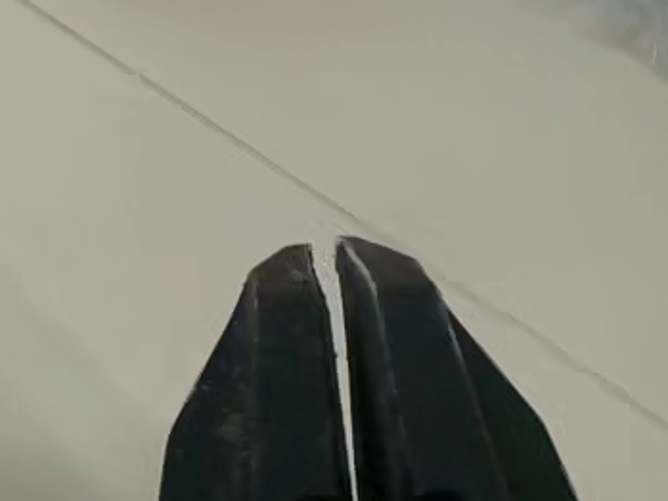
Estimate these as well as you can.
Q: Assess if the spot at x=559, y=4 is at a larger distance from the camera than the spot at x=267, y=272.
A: yes
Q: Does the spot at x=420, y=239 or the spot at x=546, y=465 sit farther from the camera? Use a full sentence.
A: In terms of distance to the camera, between the spot at x=420, y=239 and the spot at x=546, y=465 the larger belongs to the spot at x=420, y=239.
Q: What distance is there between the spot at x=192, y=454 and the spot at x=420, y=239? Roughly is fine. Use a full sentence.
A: A string stretched from the spot at x=192, y=454 to the spot at x=420, y=239 would measure 25 cm.
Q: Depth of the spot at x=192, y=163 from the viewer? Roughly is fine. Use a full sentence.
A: The z-distance from the camera to the spot at x=192, y=163 is 34 cm.
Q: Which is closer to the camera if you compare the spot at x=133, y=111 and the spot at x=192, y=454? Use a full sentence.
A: Between the spot at x=133, y=111 and the spot at x=192, y=454, the lens is nearest to the spot at x=192, y=454.
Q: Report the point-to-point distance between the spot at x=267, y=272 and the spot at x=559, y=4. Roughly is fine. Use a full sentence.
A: Taking depth into account, the spot at x=267, y=272 and the spot at x=559, y=4 are 37 cm apart.
